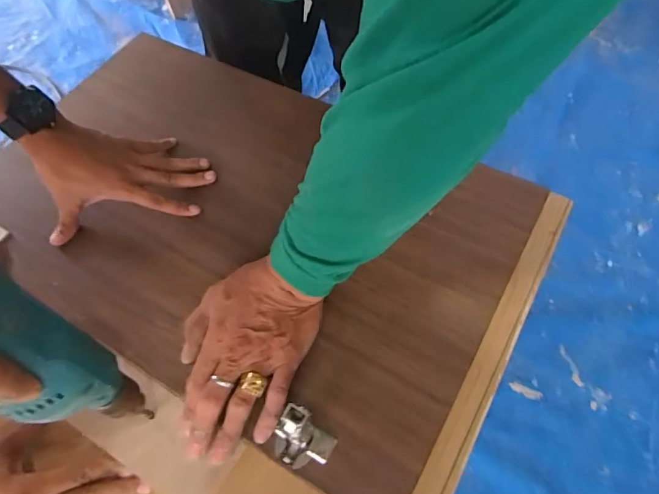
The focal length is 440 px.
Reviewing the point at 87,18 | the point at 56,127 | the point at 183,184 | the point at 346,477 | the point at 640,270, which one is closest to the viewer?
the point at 346,477

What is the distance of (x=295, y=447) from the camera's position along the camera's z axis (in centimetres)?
40.0

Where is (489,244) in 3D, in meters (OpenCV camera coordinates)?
(0.174, -0.003, 0.476)

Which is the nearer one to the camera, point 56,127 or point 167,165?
point 56,127

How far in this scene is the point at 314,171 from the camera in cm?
31.4

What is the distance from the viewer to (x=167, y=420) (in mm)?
420

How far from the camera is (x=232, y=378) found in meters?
0.401

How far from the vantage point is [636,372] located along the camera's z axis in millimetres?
1018

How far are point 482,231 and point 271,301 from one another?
0.241m

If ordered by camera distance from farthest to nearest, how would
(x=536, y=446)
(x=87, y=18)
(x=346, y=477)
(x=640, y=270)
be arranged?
(x=87, y=18) > (x=640, y=270) > (x=536, y=446) > (x=346, y=477)

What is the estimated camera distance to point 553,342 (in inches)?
42.20

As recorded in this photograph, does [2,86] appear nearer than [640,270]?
Yes

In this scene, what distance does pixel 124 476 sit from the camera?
40.6 cm

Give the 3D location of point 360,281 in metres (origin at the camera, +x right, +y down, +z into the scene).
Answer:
(0.033, 0.036, 0.462)

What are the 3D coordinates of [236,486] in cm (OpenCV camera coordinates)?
(-8.4, 21.9, 41.1)

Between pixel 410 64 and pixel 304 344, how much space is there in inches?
11.83

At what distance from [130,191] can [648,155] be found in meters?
1.432

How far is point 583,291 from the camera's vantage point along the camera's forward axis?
113.8 centimetres

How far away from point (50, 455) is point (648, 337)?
1.211 meters

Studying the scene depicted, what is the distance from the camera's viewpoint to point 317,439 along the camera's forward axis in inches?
15.75

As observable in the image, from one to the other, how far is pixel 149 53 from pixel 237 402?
1.775 ft

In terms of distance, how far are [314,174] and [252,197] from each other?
232 mm
